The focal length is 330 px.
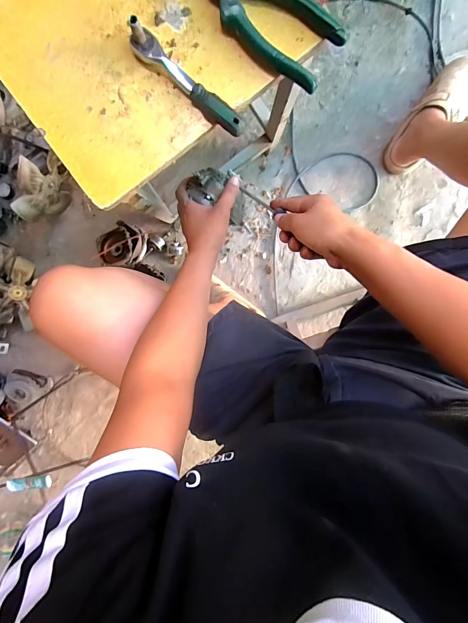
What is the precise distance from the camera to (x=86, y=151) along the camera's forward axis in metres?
0.381

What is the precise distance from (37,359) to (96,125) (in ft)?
2.473

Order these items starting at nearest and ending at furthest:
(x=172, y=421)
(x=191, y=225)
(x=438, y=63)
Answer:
(x=172, y=421)
(x=191, y=225)
(x=438, y=63)

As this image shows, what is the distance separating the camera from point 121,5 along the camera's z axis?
13.89 inches

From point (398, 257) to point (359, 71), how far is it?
0.652m

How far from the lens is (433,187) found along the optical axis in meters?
0.765

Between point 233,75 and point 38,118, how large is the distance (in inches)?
8.78

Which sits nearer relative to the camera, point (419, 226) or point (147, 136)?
point (147, 136)

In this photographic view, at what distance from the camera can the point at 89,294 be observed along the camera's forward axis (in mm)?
414

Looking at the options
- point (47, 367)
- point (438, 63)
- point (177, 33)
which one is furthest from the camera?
point (47, 367)

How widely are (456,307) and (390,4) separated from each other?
792 mm

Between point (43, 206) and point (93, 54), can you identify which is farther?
point (43, 206)

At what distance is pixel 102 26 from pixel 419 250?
1.507 ft

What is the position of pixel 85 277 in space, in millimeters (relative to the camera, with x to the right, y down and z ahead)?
(-189, -44, 422)

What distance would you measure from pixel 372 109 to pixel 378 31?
15.3 centimetres

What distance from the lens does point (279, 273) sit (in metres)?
0.816

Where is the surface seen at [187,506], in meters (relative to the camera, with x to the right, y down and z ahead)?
(-0.028, 0.119, 0.200)

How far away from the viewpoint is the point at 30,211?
71.8cm

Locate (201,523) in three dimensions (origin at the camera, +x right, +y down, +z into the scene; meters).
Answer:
(-0.019, 0.123, 0.191)

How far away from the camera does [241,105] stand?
37.2cm

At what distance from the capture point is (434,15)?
70.0cm

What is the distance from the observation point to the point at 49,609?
146 millimetres

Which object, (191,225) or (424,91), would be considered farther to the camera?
(424,91)
